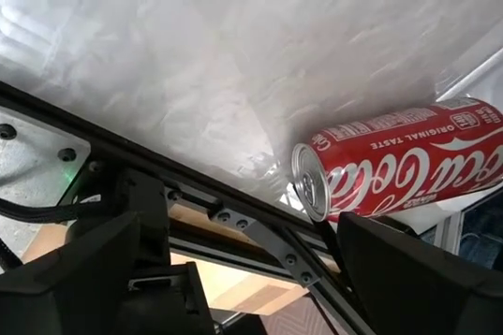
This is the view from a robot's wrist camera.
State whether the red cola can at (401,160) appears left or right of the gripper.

Right.

